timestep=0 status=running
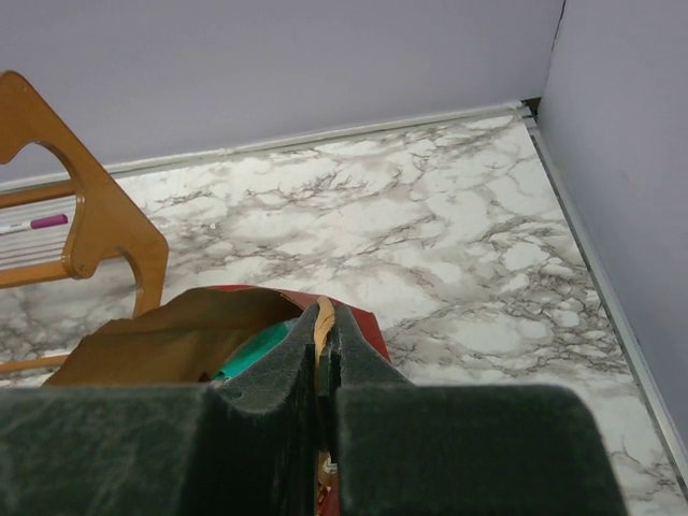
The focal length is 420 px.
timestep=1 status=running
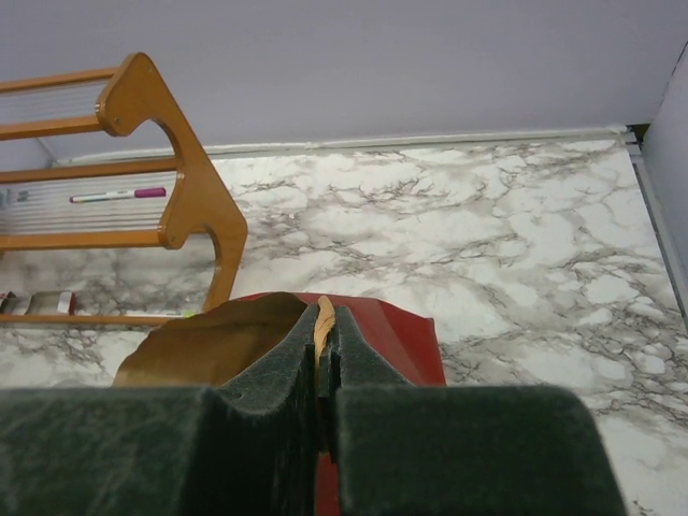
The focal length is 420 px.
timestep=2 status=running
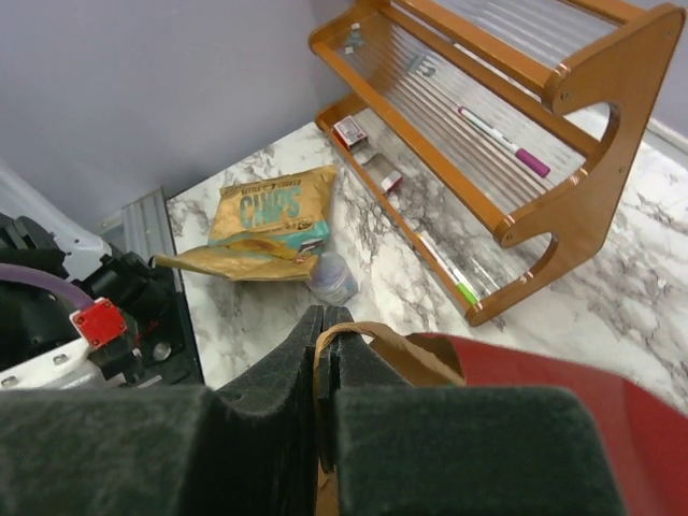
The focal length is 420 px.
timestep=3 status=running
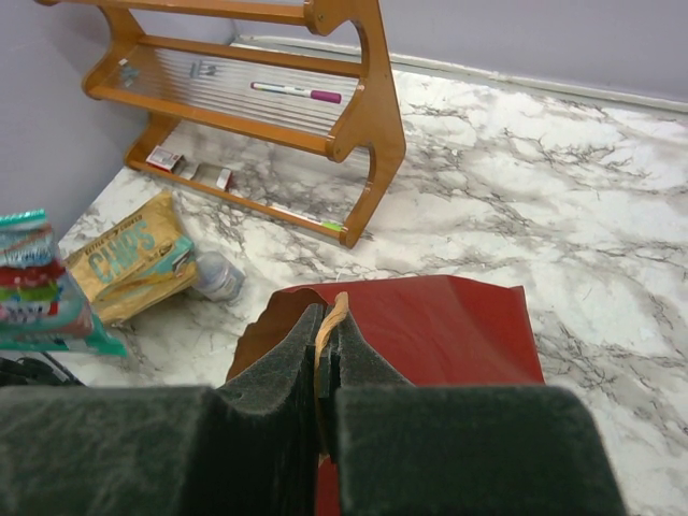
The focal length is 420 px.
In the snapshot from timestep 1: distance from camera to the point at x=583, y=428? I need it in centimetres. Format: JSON {"estimate_cm": 3.3}
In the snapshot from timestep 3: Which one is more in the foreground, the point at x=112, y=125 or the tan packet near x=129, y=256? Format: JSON {"estimate": "tan packet near x=129, y=256"}
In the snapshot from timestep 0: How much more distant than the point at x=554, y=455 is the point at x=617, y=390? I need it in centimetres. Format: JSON {"estimate_cm": 41.6}
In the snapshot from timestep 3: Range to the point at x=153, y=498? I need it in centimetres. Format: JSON {"estimate_cm": 2.9}
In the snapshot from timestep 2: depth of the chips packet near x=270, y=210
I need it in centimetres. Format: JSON {"estimate_cm": 67.3}
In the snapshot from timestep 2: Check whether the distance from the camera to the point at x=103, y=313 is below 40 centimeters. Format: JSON {"estimate": true}
